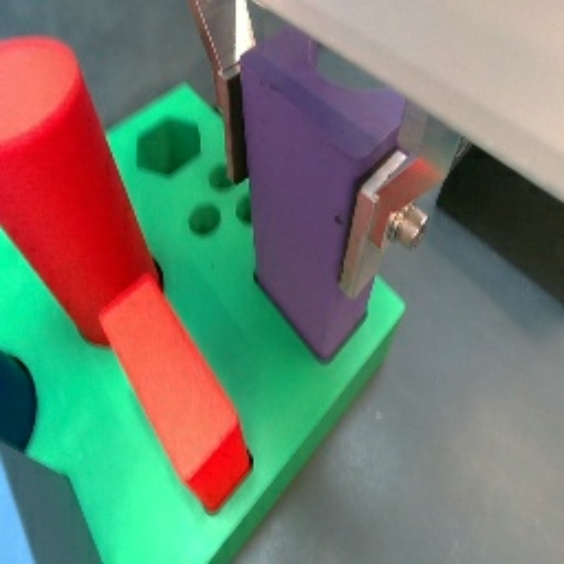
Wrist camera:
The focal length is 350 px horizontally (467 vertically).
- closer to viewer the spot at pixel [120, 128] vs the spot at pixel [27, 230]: spot at pixel [27, 230]
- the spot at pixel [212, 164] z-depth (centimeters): 25.4
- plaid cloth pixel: Plaid cloth not visible
